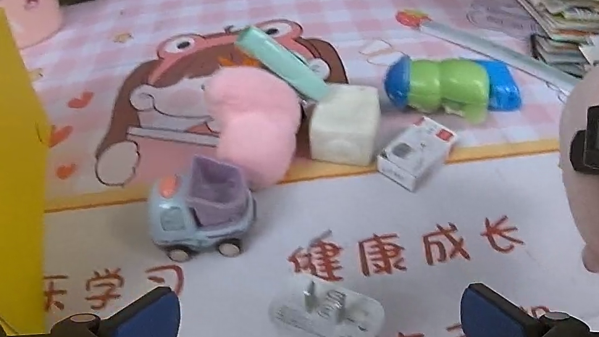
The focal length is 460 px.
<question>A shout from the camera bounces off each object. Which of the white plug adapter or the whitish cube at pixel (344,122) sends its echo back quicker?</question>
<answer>the white plug adapter</answer>
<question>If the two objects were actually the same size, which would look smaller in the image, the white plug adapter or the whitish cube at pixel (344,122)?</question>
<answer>the whitish cube</answer>
